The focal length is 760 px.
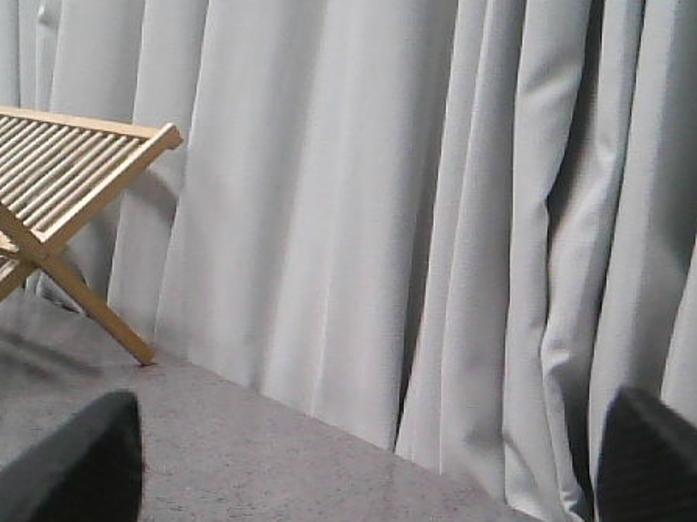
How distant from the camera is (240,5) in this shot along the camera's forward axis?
2.667 ft

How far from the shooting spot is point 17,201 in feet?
2.865

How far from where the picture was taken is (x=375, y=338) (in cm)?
72.4

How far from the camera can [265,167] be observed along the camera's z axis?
32.47 inches

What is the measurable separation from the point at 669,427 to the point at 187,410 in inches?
27.62

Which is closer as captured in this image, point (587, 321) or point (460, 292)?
point (587, 321)

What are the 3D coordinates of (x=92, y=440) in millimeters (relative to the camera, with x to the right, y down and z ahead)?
(-31, 22, 97)

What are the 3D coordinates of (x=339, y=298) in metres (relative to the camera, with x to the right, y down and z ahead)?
(-0.009, 0.037, 0.750)

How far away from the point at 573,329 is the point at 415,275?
19.3 centimetres

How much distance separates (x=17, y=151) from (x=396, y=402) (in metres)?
0.589

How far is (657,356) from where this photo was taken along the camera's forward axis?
55.1 cm

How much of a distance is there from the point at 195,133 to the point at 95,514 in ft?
2.625

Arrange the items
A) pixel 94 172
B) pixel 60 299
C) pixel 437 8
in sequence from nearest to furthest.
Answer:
pixel 437 8 < pixel 94 172 < pixel 60 299

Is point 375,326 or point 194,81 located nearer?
point 375,326

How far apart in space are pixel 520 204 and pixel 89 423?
1.718 feet

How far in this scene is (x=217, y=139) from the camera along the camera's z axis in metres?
0.846

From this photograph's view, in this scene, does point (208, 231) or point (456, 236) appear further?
point (208, 231)

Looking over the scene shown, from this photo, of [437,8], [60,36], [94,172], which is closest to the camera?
[437,8]

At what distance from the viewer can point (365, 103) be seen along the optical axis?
0.714 metres

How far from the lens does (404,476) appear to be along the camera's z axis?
26.29 inches

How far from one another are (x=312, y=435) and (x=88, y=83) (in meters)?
0.568

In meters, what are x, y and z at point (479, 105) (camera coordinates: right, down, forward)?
(0.108, -0.128, 0.619)

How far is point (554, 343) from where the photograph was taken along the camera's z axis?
0.576 meters
